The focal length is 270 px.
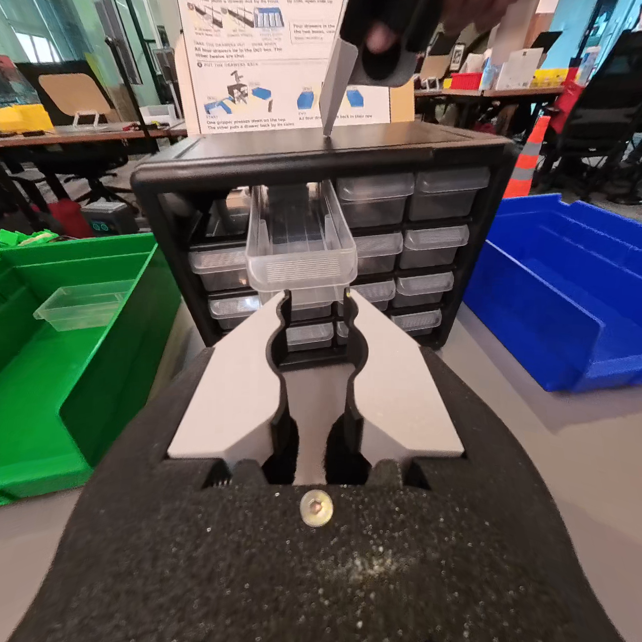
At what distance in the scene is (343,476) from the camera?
0.741ft

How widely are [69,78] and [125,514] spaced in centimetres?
291.7

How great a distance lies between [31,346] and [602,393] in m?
0.674

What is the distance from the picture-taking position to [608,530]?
0.195 metres

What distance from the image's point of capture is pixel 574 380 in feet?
0.801

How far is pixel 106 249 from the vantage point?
37.1cm

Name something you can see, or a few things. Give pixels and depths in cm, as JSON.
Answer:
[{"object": "black cabinet", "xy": [312, 157], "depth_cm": 17.5}, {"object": "green bin", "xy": [86, 364], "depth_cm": 19.6}, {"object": "instruction sheet", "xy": [263, 63], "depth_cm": 38.0}, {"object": "blue bin", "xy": [556, 312], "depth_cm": 24.7}, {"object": "orange cone", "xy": [528, 156], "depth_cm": 148.5}]

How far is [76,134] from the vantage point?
178.3 centimetres

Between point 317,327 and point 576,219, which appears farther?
point 576,219

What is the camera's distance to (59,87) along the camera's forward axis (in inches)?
72.09

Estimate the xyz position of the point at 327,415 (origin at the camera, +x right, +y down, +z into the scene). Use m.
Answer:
(0.007, 0.094, 0.270)

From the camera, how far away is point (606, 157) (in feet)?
7.003

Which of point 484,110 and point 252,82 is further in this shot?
point 484,110

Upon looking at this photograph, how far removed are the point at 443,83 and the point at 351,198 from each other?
460.3 cm

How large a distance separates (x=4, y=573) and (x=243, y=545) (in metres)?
0.290

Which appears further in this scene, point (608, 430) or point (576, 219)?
point (576, 219)

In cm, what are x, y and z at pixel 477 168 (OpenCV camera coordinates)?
(11.4, -11.2, 19.6)

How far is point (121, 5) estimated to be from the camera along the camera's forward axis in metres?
3.552
